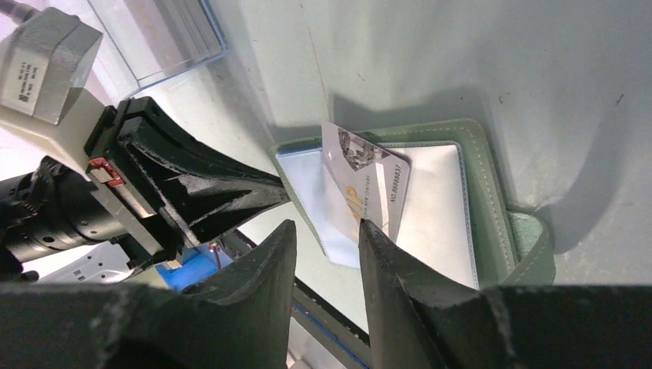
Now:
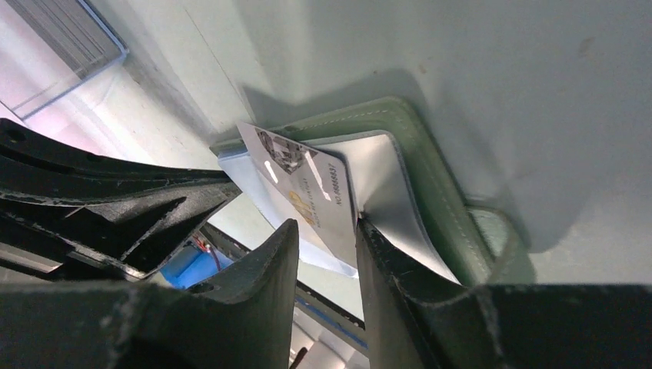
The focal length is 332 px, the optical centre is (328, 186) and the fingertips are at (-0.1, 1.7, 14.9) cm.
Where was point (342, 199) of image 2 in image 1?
[397, 197]
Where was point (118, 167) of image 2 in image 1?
[210, 153]
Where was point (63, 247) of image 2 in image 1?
[159, 201]
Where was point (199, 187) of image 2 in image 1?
[264, 185]
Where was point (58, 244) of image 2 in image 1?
[157, 198]
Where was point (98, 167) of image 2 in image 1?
[197, 149]
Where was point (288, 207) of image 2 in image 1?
[340, 201]
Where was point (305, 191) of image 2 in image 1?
[364, 187]
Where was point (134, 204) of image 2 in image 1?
[214, 184]
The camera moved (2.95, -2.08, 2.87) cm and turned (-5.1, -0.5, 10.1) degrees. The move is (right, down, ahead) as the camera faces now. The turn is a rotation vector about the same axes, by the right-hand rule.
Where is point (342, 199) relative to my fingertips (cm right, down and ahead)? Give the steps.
In image 1: (397, 197)
Lens distortion: small
Without the rotation = (397, 197) rotated by (5.1, 0.5, -10.1) degrees = (398, 155)
Parallax in x = 398 − 342 = 56 px
Pixels from centre = 398 − 328 = 70 px
Depth = (focal length × move right − pixels from centre × move ahead) / parallax = (332 × 2.95 − 70 × 2.87) / 56 = (979.4 − 200.9) / 56 = 778.5 / 56 = 13.9 cm
Right of the camera = (x − centre x) × depth / focal length = (342 − 328) × 13.9 / 332 = 0.6 cm
Down from the camera = (y − centre y) × depth / focal length = (199 − 186) × 13.9 / 332 = 0.5 cm
From the fingertips = (right, down, depth) − fingertips = (0.6, 0.5, 13.9) − (-0.1, 1.7, 14.9) = (0.7, -1.2, -1.0) cm
Is that point where the fingertips would close? maybe
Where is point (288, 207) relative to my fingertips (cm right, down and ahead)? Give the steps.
In image 1: (340, 201)
Lens distortion: small
Without the rotation = (340, 201) rotated by (5.1, 0.5, -10.1) degrees = (343, 169)
Parallax in x = 343 − 288 = 55 px
Pixels from centre = 343 − 328 = 15 px
Depth = (focal length × move right − pixels from centre × move ahead) / parallax = (332 × 2.95 − 15 × 2.87) / 55 = (979.4 − 43.05) / 55 = 936.35 / 55 = 17.0 cm
Right of the camera = (x − centre x) × depth / focal length = (288 − 328) × 17.0 / 332 = -2.0 cm
Down from the camera = (y − centre y) × depth / focal length = (207 − 186) × 17.0 / 332 = 1.1 cm
From the fingertips = (right, down, depth) − fingertips = (-2.0, 1.1, 17.0) − (-0.1, 1.7, 14.9) = (-1.9, -0.6, 2.1) cm
Is that point where the fingertips would close? no
